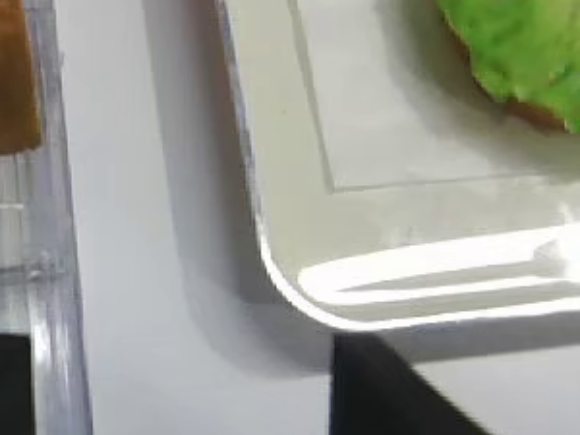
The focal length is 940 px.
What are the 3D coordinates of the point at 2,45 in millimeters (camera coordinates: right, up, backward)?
(-68, 41, -219)

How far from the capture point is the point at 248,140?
30.1 centimetres

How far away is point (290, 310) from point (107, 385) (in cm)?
6.3

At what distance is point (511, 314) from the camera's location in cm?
30.8

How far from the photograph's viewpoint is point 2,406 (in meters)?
0.098

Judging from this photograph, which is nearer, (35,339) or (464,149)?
(35,339)

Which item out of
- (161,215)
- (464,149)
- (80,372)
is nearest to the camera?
(80,372)

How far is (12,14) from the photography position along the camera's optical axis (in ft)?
0.716

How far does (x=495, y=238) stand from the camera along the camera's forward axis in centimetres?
32.6

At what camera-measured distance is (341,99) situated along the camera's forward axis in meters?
0.330

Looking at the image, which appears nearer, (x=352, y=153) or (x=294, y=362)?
(x=294, y=362)

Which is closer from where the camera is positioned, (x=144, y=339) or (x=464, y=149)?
(x=144, y=339)

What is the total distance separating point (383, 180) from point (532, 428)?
3.54 inches

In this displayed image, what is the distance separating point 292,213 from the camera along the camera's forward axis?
0.312 meters

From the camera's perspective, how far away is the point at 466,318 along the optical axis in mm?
302

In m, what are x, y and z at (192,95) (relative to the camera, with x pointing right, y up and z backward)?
(-0.033, 0.042, -0.320)

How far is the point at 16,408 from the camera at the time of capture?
0.344ft

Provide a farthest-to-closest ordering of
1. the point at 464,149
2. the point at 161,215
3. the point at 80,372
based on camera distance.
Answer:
1. the point at 464,149
2. the point at 161,215
3. the point at 80,372

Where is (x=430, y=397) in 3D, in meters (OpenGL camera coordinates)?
(0.014, -0.019, -0.102)

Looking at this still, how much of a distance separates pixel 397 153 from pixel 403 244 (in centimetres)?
3.2

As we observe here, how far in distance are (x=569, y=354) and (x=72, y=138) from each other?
0.175 meters

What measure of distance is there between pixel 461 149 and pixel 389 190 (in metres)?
0.031

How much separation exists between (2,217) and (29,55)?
0.081 meters
